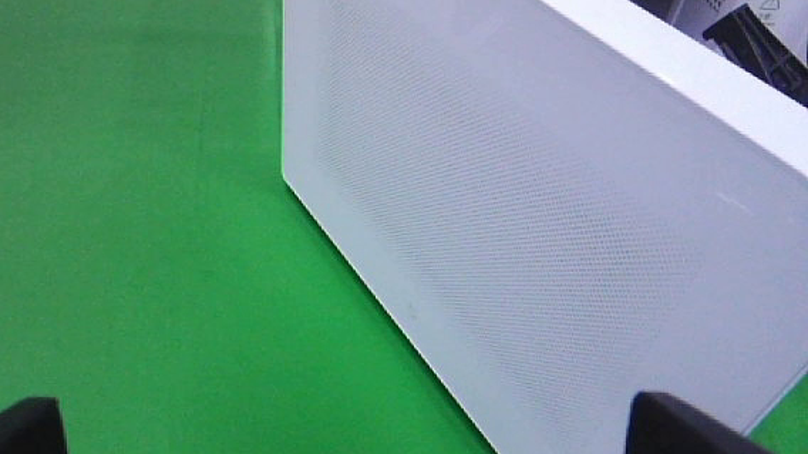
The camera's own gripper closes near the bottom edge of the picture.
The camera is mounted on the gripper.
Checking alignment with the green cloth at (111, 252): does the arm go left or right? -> left
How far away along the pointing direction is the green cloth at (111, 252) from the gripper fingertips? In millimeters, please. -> roughly 371 mm
